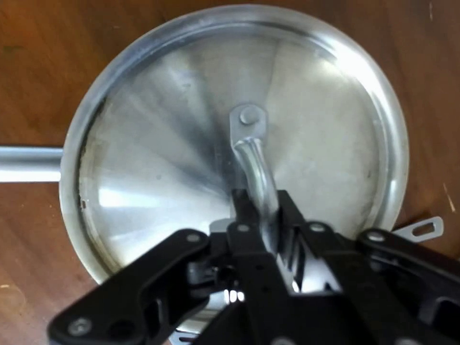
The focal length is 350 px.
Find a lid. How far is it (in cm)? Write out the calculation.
Position in the image: (151, 171)
Edge pixels: (62, 161), (398, 102)
Apparent size = sqrt((398 - 62)**2 + (161 - 102)**2) = 341 px
True size ~ 17.3 cm
Distance = focal length * true size / apparent size = 350 * 17.3 / 341 = 17.8 cm
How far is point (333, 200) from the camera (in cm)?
19.4
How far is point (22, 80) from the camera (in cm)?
28.9
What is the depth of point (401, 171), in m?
0.190
